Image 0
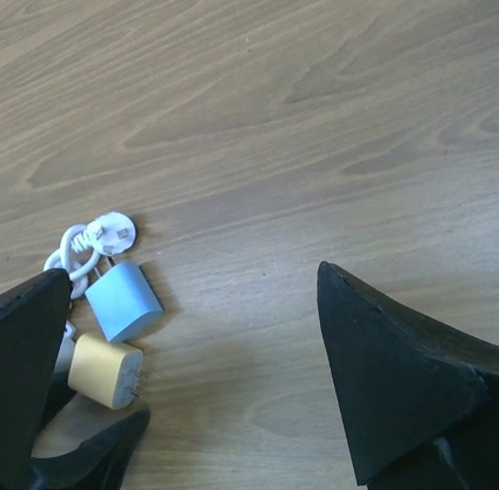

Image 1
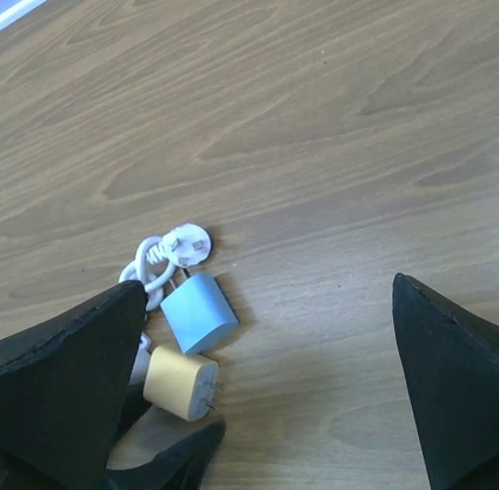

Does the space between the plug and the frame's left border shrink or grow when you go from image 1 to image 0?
shrink
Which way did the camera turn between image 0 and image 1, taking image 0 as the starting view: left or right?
left
